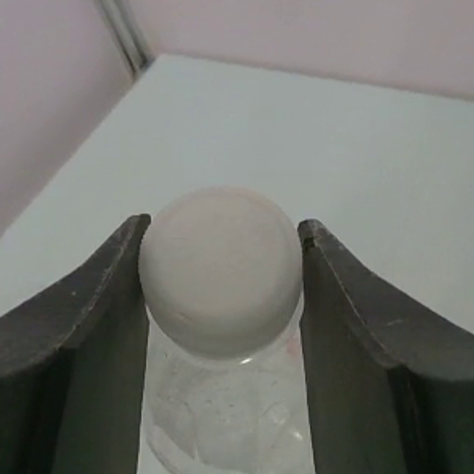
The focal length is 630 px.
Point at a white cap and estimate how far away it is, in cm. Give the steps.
Position in the image: (220, 253)
Endpoints: (220, 188), (220, 357)
Size in the image = 357 - 188 = 169 px
Actual size: about 3.3 cm
Distance from the camera = focal length * actual size / size in the image = 630 * 3.3 / 169 = 12.3 cm
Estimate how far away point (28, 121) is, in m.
0.821
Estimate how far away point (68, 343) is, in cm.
7.7
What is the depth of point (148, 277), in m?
0.122
